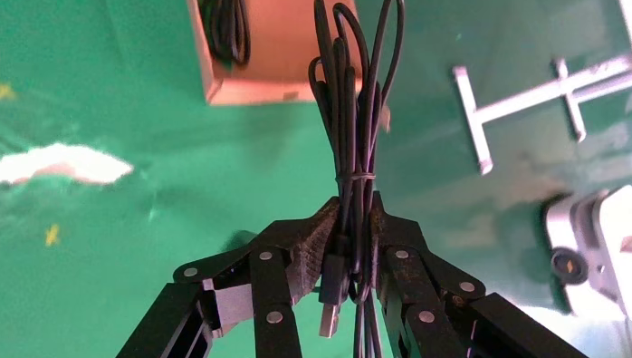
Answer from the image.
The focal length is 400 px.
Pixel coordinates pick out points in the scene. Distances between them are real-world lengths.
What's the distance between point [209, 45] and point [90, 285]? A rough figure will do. 259 mm
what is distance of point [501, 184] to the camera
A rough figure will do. 766 mm
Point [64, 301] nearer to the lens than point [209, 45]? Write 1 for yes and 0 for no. 1
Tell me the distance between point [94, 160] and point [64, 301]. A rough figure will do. 122 mm
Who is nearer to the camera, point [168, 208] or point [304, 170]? point [168, 208]
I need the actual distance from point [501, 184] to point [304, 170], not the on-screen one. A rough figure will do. 485 mm
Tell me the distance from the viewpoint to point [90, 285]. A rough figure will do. 339 mm
